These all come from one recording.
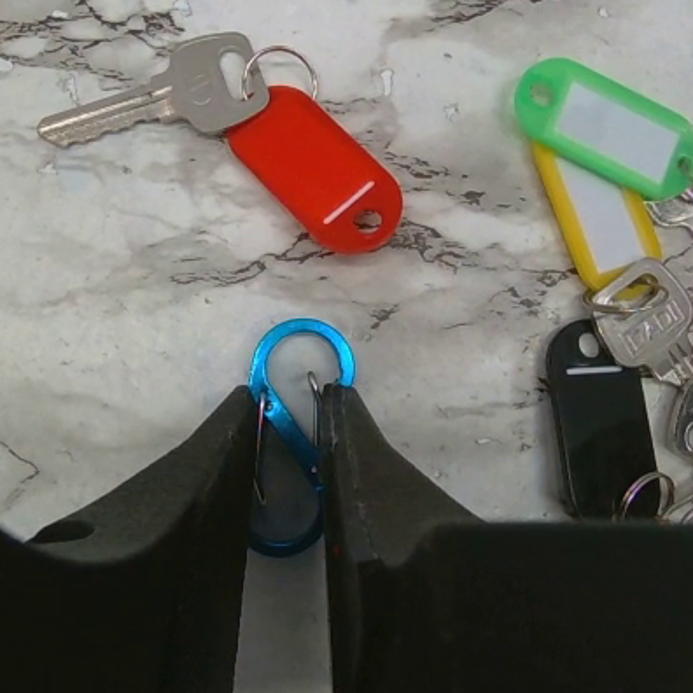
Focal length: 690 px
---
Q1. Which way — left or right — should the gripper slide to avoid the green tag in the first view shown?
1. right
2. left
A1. 2. left

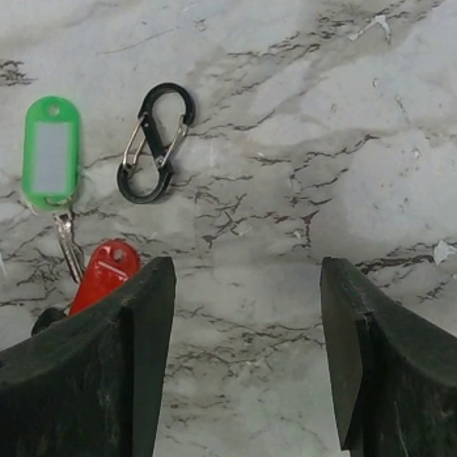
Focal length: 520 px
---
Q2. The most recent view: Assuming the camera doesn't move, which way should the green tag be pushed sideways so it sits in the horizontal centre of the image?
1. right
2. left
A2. 1. right

